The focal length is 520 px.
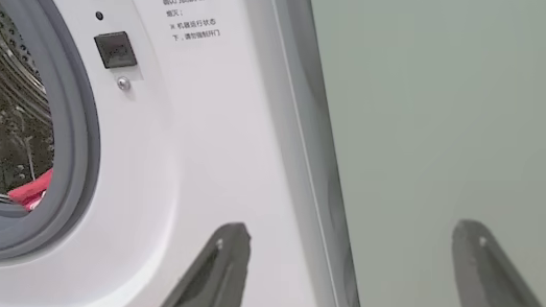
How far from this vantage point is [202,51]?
33.3 cm

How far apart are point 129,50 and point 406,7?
0.186 metres

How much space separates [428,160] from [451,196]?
0.035 meters

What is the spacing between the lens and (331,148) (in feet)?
1.235

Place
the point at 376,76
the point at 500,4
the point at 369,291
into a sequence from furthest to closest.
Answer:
the point at 369,291
the point at 376,76
the point at 500,4

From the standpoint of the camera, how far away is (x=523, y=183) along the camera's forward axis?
0.338m

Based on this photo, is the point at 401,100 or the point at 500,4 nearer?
the point at 500,4

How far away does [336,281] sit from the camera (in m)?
0.422

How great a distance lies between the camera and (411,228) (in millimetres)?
377

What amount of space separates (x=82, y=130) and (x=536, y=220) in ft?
1.128

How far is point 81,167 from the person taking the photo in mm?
427

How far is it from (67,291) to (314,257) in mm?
254

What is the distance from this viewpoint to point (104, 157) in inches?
16.56

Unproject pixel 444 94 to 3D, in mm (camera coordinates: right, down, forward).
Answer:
(111, -38, 323)

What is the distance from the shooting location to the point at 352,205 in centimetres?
37.8

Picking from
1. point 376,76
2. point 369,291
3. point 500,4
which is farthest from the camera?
point 369,291

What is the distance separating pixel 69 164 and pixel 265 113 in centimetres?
17.8

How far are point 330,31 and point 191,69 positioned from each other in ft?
0.298

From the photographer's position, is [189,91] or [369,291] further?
[369,291]

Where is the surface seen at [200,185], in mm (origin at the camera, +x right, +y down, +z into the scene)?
(-51, 24, 383)

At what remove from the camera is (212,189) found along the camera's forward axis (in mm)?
383

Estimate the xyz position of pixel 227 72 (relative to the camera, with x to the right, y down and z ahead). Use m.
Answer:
(-0.028, -0.050, 0.336)
